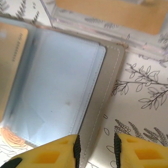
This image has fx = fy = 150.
<question>What's the camera depth reading for the spot at x=164, y=149? In inches, please. Reply in plain English.</question>
<answer>Roughly 2.6 inches.</answer>
<question>From the card holder at x=105, y=92, how far is the spot at x=7, y=90? In inches, please. Reply in plain English.</question>
<answer>3.4 inches</answer>
<question>The card holder at x=105, y=92 is how far from the camera? In inches, please. Reply in plain English.</question>
<answer>Close to 4.5 inches.</answer>
<question>Say whether the spot at x=105, y=91 sits closer to the lens than the spot at x=167, y=5 does.</question>
<answer>no</answer>
<question>What distance separates the spot at x=155, y=40 from the camera? In inches, please. Reply in plain English.</question>
<answer>4.0 inches or so.</answer>
<question>Say how far the spot at x=138, y=101 is from the spot at x=63, y=88. In inches, please. Reply in plain English.</question>
<answer>My estimate is 2.3 inches.</answer>
